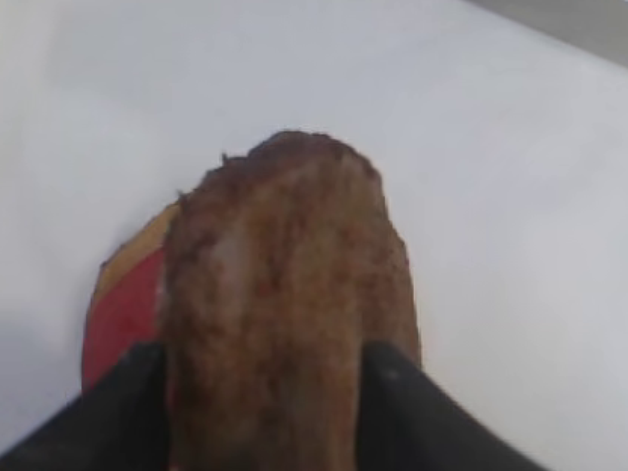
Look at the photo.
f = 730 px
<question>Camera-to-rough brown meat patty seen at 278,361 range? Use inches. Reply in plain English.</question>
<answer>Roughly 4.7 inches.</answer>
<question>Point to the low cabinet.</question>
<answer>This image doesn't seem to have a low cabinet in it.</answer>
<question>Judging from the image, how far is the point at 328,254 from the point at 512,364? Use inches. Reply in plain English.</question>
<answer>It comes to 4.2 inches.</answer>
